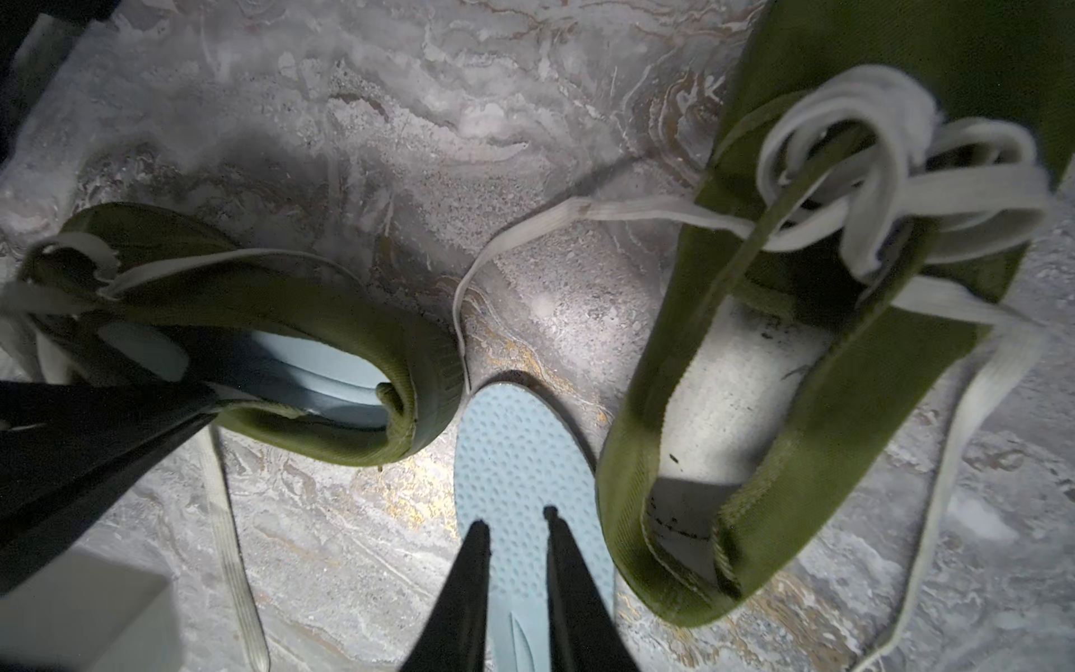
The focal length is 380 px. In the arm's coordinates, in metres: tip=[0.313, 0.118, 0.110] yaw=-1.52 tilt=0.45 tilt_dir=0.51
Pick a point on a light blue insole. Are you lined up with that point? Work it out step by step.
Light blue insole: at (326, 372)
Where the gripper would land: (563, 426)
Error right in the image ≈ -0.120 m
Error up in the image ≈ 0.023 m
Image right, in the arm's axes = (cos(yaw), sin(yaw)) = (cos(-1.52), sin(-1.52)) = (0.051, -0.999)
Image up, in the arm's axes = (-sin(yaw), cos(yaw)) = (0.999, 0.051)
Move = error right * image right + error up * image up = -0.120 * (0.051, -0.999) + 0.023 * (0.999, 0.051) = (0.017, 0.121) m
Target = tip + move = (0.313, 0.118) + (0.017, 0.121) = (0.330, 0.239) m
Distance to move = sqrt(0.017^2 + 0.121^2) = 0.122 m
Lined up (within 0.02 m)? 0.122 >= 0.02, so no
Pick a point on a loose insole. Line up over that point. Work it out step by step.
Loose insole: at (518, 454)
Where the gripper would land: (563, 426)
Error right in the image ≈ -0.024 m
Error up in the image ≈ -0.017 m
Image right, in the arm's axes = (cos(yaw), sin(yaw)) = (cos(-1.52), sin(-1.52)) = (0.051, -0.999)
Image up, in the arm's axes = (-sin(yaw), cos(yaw)) = (0.999, 0.051)
Move = error right * image right + error up * image up = -0.024 * (0.051, -0.999) + (-0.017) * (0.999, 0.051) = (-0.018, 0.023) m
Target = tip + move = (0.313, 0.118) + (-0.018, 0.023) = (0.295, 0.141) m
Distance to move = sqrt((-0.018)^2 + 0.023^2) = 0.029 m
Lined up before moving (within 0.02 m)? 0.029 >= 0.02, so no
